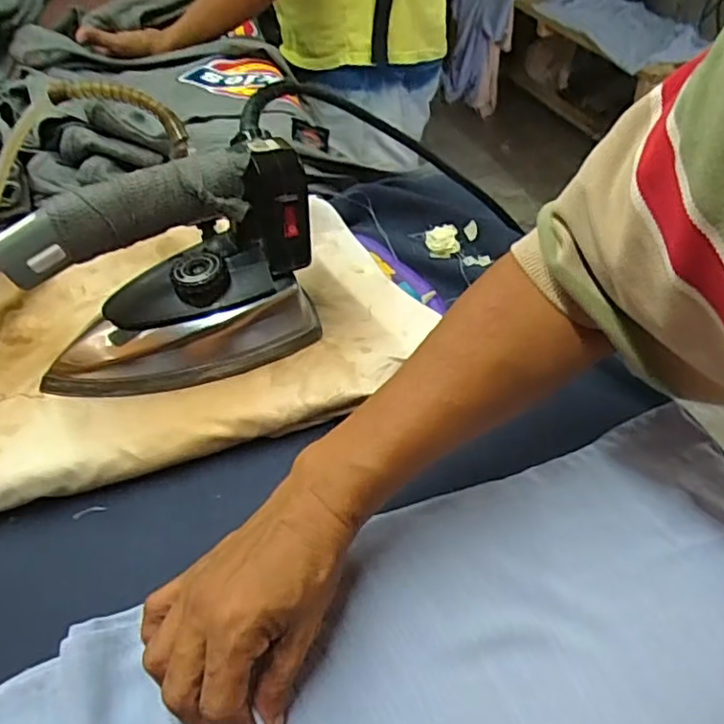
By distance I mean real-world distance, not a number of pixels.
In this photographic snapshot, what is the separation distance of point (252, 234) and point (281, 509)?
0.667 feet

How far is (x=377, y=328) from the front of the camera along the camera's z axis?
470 mm

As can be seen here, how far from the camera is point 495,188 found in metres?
2.14

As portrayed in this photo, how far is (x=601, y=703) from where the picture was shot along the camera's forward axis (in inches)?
12.21

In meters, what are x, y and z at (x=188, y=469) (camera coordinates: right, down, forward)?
(-0.116, 0.072, 0.420)

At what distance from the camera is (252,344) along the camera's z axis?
44.6 centimetres

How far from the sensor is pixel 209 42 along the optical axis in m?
0.82

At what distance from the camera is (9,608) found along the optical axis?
1.197 feet

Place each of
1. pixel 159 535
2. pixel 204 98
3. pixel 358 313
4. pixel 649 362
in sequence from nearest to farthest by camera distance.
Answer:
pixel 649 362 < pixel 159 535 < pixel 358 313 < pixel 204 98

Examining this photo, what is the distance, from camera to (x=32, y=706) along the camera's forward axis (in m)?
0.32

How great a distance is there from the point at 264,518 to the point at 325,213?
1.062ft

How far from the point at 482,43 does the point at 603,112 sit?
1.932 ft

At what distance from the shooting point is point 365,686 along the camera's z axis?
1.046 feet

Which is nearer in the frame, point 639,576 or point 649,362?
point 649,362

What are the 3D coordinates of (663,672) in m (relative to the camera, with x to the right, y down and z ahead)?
(0.153, 0.158, 0.317)

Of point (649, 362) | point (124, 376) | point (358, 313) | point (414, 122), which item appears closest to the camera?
point (649, 362)

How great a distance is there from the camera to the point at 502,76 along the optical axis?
2.39 meters

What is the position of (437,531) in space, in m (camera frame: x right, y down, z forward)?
(0.045, 0.103, 0.378)

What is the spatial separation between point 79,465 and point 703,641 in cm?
37.4

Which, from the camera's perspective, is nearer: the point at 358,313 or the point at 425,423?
the point at 425,423

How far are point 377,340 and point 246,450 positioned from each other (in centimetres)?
12.2

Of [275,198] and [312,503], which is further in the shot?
[275,198]

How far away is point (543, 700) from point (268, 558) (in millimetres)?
156
